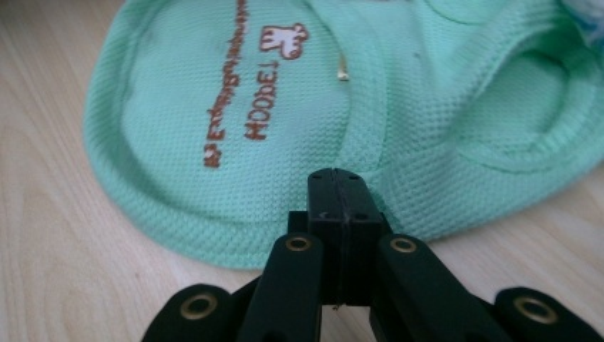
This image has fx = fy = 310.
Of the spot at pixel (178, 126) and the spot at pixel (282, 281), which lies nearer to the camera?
The spot at pixel (282, 281).
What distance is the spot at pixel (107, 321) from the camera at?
109mm.
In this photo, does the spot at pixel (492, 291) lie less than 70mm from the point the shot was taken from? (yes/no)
No.
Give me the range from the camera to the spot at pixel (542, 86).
108mm.
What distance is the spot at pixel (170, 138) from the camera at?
117mm.
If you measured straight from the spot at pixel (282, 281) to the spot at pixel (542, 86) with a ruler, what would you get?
114mm.
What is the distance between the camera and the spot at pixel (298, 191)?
97mm.
